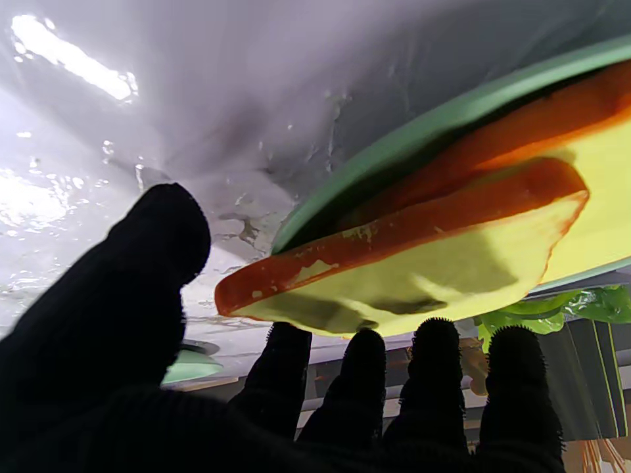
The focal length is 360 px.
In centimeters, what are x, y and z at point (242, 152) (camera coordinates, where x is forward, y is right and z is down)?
(10.3, -2.0, -2.3)

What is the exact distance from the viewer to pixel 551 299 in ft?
0.783

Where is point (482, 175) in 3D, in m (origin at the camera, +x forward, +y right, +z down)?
(0.082, 0.039, -0.014)

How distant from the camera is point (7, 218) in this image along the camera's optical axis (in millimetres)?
126

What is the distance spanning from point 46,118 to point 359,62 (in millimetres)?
74

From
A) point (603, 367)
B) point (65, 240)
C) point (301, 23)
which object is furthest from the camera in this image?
point (603, 367)

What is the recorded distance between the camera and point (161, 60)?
76 mm

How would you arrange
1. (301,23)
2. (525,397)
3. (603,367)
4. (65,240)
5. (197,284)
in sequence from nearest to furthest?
(301,23), (525,397), (65,240), (197,284), (603,367)

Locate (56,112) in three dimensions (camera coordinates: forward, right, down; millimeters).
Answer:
(86, -59, -28)

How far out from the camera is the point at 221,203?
4.96 inches

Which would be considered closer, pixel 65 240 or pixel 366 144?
pixel 366 144

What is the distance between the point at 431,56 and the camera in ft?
0.256

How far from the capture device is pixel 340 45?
74 millimetres

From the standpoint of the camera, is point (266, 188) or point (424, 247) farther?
point (266, 188)

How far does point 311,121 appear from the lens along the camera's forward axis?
0.094 meters

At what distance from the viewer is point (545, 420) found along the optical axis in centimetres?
9.4

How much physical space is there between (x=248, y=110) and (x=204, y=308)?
0.599 feet

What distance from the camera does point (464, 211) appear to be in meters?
0.081

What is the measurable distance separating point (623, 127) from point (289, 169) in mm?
83

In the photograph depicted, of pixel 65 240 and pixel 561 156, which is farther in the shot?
pixel 65 240

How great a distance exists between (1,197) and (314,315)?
10.3 centimetres

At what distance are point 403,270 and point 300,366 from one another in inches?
2.02

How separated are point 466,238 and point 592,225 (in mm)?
63
